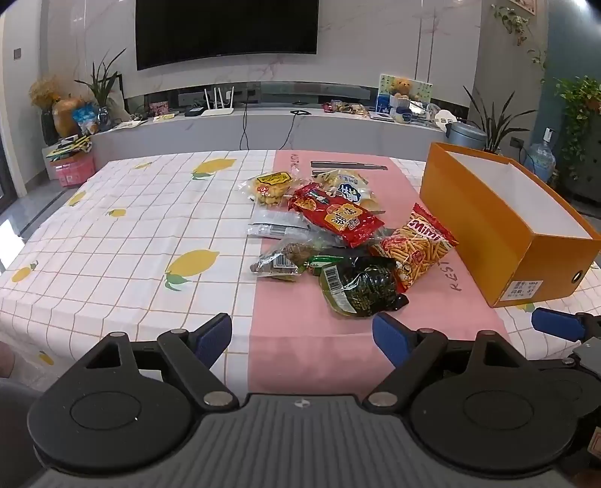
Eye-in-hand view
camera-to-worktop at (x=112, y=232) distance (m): 0.38
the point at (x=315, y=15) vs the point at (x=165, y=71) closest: point at (x=315, y=15)
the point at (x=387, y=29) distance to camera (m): 1.32
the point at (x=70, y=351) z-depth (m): 0.22
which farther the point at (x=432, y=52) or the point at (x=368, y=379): point at (x=432, y=52)
